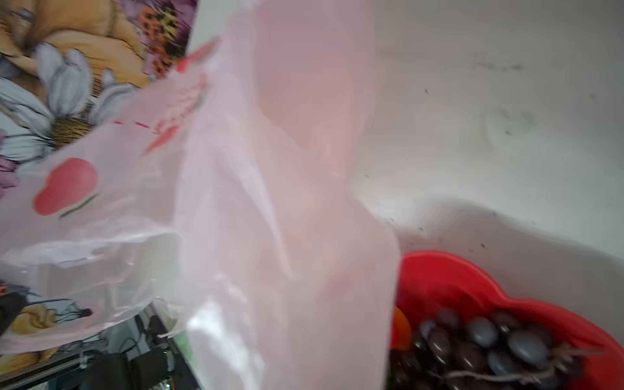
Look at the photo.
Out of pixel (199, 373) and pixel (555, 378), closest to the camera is pixel (555, 378).
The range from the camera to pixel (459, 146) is 21.3 cm.
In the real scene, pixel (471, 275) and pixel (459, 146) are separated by 11.6 cm, point to point.
